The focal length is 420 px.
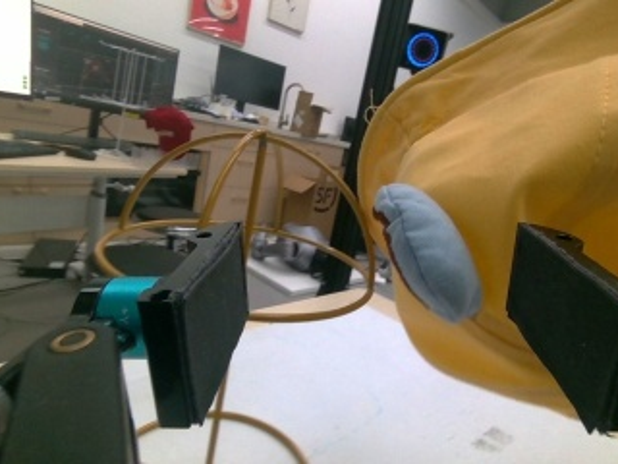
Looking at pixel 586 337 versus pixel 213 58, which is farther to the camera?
pixel 213 58

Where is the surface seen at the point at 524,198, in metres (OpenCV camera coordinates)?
(0.067, -0.011, 0.126)

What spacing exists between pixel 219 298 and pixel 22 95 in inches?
69.52

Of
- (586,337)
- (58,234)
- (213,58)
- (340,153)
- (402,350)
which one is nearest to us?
(586,337)

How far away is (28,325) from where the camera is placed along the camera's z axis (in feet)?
5.328

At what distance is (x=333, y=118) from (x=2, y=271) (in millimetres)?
2914

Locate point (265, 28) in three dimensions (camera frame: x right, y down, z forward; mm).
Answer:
(-345, -1652, 3416)

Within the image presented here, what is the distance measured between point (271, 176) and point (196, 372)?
3275 mm

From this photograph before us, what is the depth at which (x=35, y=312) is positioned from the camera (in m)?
1.721

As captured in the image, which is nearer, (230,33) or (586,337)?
(586,337)

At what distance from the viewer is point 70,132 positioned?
2.290 m

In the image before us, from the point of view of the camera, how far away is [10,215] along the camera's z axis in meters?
1.661

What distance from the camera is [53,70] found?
160.8 cm

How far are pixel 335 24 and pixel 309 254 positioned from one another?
239.7 cm

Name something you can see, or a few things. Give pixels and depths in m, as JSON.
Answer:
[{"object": "yellow hat", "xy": [603, 165], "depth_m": 0.116}]

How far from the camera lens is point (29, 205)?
67.51 inches

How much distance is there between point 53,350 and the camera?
62 mm

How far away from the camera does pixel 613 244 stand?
119mm
